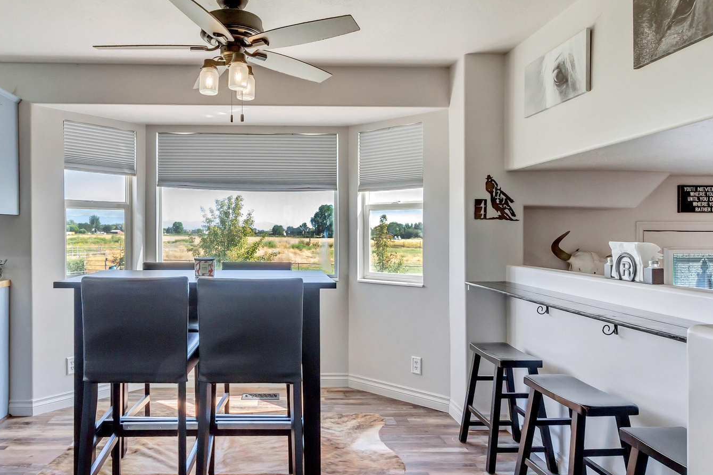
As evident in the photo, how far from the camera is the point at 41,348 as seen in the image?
3.38 m

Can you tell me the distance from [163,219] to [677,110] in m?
3.58

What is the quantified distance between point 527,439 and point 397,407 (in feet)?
4.77

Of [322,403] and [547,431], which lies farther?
[322,403]

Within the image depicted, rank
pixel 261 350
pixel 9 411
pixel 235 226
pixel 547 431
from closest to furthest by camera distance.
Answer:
pixel 261 350 → pixel 547 431 → pixel 9 411 → pixel 235 226

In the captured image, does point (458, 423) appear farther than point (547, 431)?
Yes

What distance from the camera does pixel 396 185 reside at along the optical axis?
4057mm

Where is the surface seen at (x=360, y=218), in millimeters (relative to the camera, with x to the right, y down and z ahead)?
(11, -159, 4280)

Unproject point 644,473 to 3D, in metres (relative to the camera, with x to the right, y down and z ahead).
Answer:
(0.95, 0.79, 1.86)

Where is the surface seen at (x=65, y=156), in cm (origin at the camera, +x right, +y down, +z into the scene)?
(-223, -62, 355)

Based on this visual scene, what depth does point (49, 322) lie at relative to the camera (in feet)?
11.2

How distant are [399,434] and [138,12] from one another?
3.00m

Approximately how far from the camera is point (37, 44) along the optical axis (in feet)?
9.71

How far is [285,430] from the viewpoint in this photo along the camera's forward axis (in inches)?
89.1

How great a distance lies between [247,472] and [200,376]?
988 mm

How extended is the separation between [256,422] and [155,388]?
2.16m

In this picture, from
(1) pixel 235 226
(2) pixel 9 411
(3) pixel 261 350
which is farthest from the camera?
(1) pixel 235 226

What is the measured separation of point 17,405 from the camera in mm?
3310

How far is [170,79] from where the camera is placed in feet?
11.5

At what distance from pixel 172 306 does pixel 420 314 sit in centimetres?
236

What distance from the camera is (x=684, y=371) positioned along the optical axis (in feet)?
6.86

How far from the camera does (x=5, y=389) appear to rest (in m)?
3.27

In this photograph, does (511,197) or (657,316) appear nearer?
(657,316)
